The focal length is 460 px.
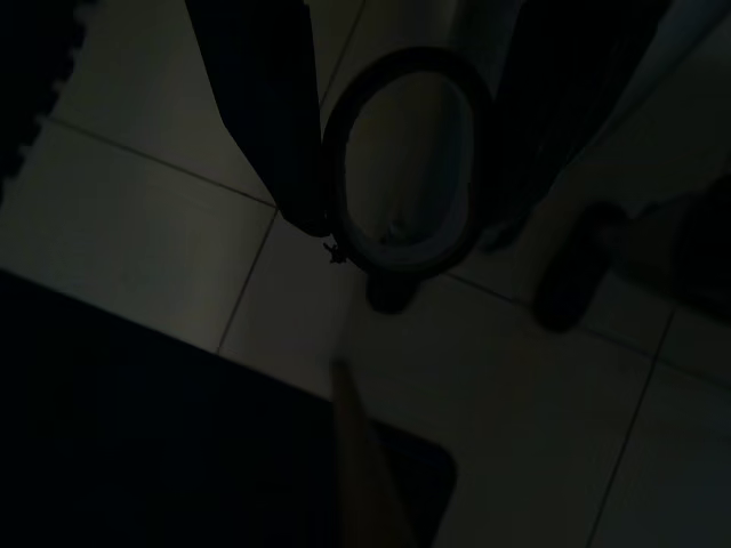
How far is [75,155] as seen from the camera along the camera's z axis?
70.2cm

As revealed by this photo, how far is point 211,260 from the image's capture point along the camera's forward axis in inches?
27.16

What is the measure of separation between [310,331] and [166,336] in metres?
0.217

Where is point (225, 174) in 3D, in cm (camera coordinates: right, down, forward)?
(-21.1, -14.3, 69.4)

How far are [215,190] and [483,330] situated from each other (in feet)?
1.476

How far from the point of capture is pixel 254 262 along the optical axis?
2.263ft

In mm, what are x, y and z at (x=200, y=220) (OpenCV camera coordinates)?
(-247, -73, 691)

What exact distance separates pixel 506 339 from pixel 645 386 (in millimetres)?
217

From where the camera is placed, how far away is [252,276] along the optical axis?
0.689 m

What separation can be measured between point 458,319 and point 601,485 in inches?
12.71

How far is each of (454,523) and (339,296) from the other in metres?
0.372

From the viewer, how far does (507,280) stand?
0.679 m

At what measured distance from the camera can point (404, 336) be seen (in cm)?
67.9

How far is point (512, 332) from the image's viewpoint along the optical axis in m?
0.680

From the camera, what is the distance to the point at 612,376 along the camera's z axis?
676mm

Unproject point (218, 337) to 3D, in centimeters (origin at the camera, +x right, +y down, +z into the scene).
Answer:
(-21.7, 10.0, 68.1)

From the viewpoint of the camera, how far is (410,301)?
0.680 m

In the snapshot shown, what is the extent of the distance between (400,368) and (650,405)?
0.372 meters
